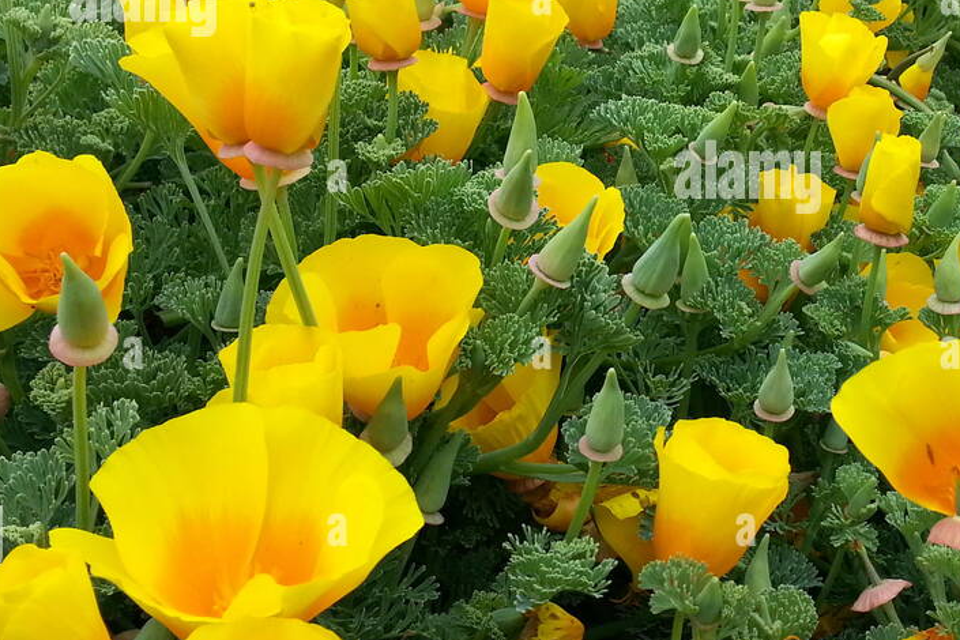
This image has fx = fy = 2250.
how long is the cup-shaped yellow flower at column 244, row 516
Answer in a sentence.
=> Judging from the image, the cup-shaped yellow flower at column 244, row 516 is about 6cm long.
Checking: how far is the slender green flower stem at column 81, row 450 from my camera right now? Answer in a sentence.
=> From where the picture was taken, the slender green flower stem at column 81, row 450 is about 44cm away.
